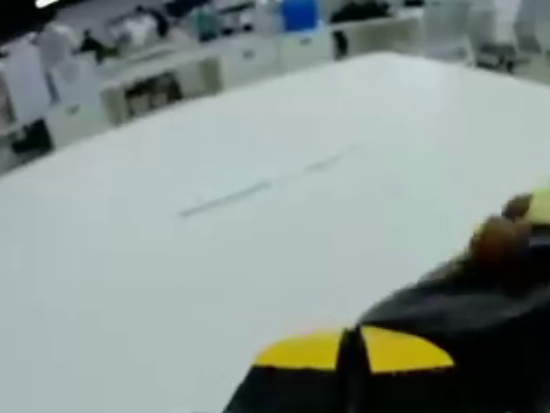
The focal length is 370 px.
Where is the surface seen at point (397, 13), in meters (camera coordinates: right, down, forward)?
(0.953, -1.574, 2.594)

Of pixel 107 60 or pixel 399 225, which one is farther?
pixel 107 60

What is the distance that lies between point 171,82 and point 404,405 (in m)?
4.90

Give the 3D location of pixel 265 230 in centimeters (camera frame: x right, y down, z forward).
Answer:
(-1.0, 2.5, 38.8)

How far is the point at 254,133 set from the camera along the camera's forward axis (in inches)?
25.83

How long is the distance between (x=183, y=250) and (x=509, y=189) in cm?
35.7

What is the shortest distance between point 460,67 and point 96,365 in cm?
96.0

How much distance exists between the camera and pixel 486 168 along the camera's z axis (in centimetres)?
38.5

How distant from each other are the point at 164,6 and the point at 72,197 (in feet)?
19.42

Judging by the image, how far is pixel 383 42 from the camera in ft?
9.43

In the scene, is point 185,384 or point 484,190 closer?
point 185,384

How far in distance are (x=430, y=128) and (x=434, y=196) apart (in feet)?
0.65

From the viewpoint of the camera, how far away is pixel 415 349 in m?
0.09

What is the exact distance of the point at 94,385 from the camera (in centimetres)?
24.9

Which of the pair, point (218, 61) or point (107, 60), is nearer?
point (218, 61)

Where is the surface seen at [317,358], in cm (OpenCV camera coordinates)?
(1.0, 4.1, 9.3)

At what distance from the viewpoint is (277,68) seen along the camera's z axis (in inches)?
89.79

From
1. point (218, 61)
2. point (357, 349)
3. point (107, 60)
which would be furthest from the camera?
point (107, 60)

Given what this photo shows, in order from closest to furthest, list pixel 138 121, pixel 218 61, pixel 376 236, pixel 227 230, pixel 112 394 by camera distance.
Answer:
pixel 112 394, pixel 376 236, pixel 227 230, pixel 138 121, pixel 218 61

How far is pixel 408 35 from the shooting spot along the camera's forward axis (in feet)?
8.21

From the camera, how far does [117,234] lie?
0.45m

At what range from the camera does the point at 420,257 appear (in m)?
0.30

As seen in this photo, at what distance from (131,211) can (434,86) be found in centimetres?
63.3
